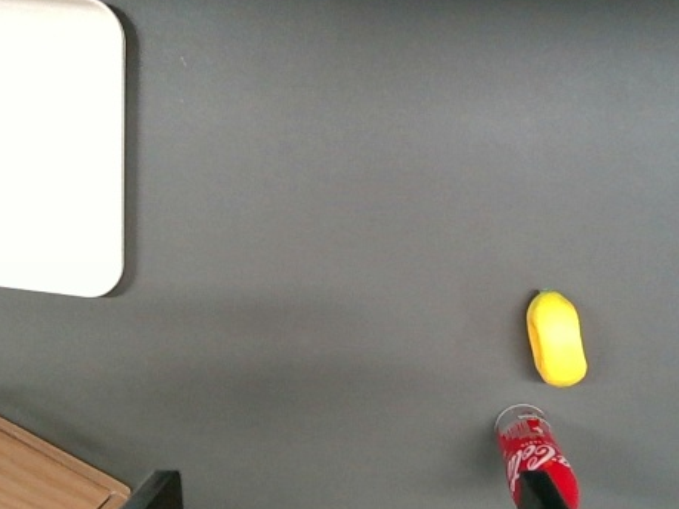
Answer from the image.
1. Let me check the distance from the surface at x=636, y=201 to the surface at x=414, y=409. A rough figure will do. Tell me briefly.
Close to 0.28 m.
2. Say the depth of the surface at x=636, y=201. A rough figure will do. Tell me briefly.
0.48 m or so.
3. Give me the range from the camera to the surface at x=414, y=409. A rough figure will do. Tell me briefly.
Estimated at 0.54 m.
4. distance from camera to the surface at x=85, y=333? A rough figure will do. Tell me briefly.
I'd say 0.57 m.
